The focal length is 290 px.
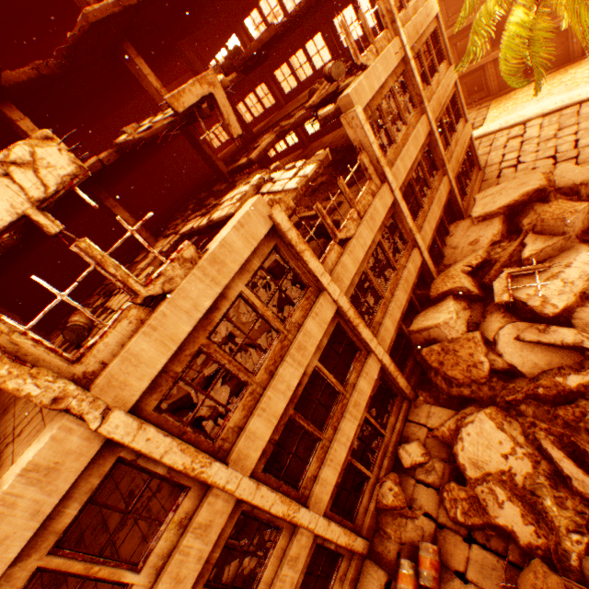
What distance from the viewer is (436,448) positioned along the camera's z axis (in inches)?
379

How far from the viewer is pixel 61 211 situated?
10.0 meters

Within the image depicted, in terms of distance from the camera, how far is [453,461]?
29.9 ft

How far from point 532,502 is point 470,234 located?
33.3 feet

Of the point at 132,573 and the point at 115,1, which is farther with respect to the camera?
the point at 115,1

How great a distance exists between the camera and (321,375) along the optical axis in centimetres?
805

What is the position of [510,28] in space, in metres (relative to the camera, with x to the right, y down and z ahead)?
(8.13, -10.00, 11.09)

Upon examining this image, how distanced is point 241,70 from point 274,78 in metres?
8.03

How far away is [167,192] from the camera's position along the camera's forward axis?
19.8m

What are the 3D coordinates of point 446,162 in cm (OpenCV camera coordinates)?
(717, -622, 1386)

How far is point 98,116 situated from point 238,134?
12279 mm

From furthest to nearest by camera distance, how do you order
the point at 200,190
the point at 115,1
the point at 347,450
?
the point at 200,190
the point at 115,1
the point at 347,450

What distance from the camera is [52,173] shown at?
13.8 feet

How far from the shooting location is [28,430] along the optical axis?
16.2 feet

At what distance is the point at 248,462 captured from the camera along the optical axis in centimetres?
619

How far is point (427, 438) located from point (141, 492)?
882 centimetres

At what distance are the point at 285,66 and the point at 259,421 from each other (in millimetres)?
82683

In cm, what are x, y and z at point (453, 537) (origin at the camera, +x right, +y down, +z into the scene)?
(438, 672, 812)

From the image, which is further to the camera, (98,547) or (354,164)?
(354,164)

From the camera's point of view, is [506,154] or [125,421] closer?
[125,421]

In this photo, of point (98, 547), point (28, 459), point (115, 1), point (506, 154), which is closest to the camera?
point (28, 459)

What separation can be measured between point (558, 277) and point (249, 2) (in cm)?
2089

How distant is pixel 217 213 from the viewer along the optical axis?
28.4 ft
